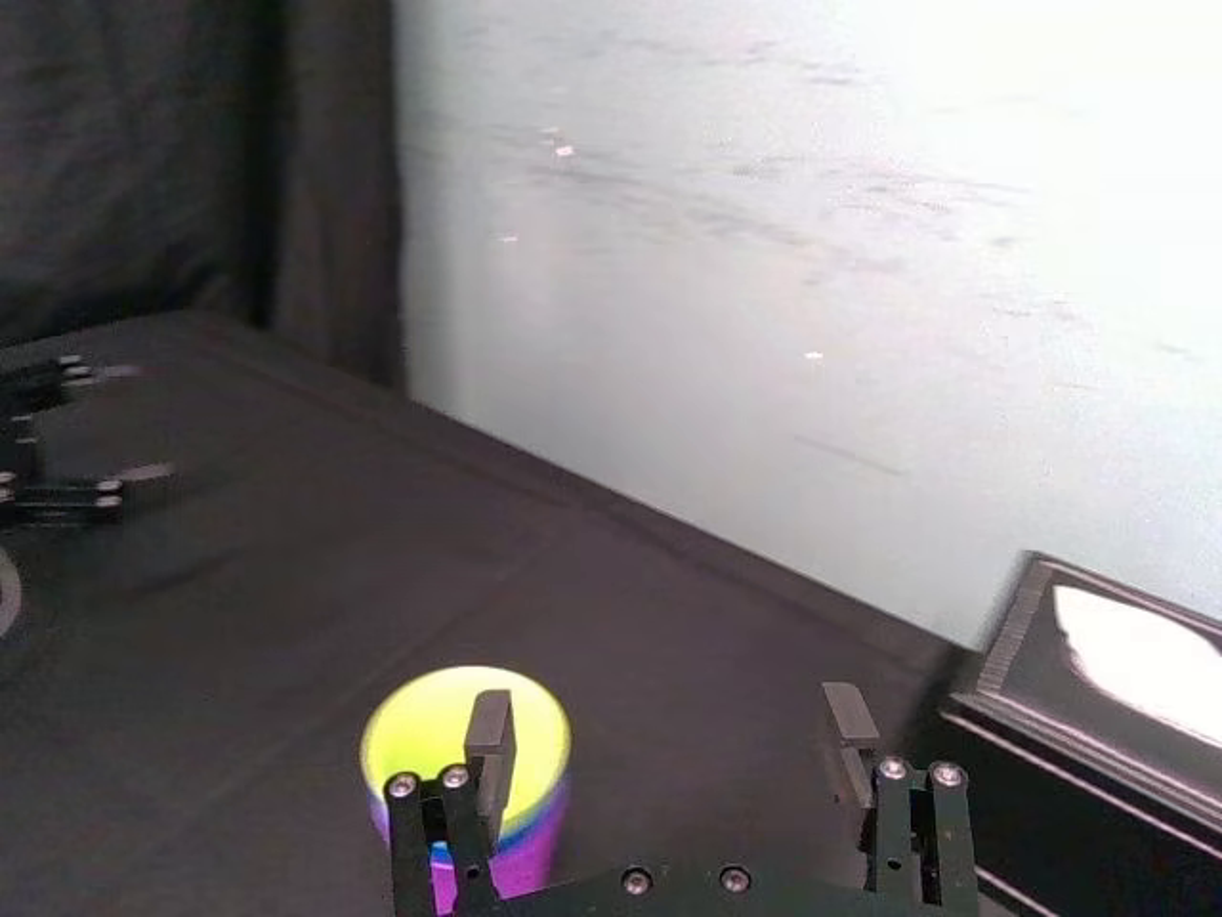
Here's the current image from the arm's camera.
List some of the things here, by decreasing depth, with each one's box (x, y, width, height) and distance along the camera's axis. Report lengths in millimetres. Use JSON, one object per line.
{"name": "black box", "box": [920, 556, 302, 361], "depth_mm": 278}
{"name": "colorful plastic cup", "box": [361, 667, 210, 246], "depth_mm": 272}

